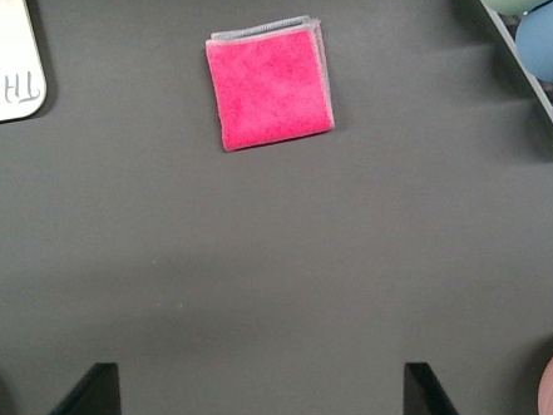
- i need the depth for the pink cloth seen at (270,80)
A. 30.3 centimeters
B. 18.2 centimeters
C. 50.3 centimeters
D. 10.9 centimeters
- C
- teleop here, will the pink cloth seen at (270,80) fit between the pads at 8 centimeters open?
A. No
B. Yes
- A
